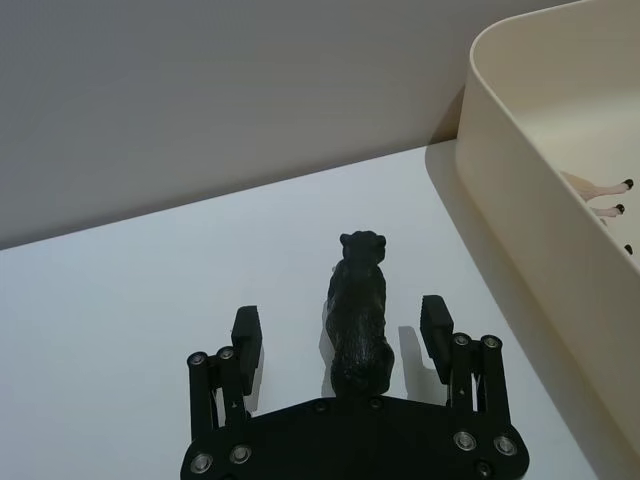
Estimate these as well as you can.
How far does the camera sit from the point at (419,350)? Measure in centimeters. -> From where the picture was taken, the point at (419,350) is about 20.8 centimeters away.
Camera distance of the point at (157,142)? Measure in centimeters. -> Measured from the camera, the point at (157,142) is 24.0 centimeters away.
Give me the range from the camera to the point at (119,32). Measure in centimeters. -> In this image, the depth of the point at (119,32) is roughly 18.4 centimeters.
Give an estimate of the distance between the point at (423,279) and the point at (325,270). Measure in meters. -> The real-world distance between the point at (423,279) and the point at (325,270) is approximately 0.058 meters.
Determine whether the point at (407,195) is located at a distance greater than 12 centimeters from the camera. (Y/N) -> Y
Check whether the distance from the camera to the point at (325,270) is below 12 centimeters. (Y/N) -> N
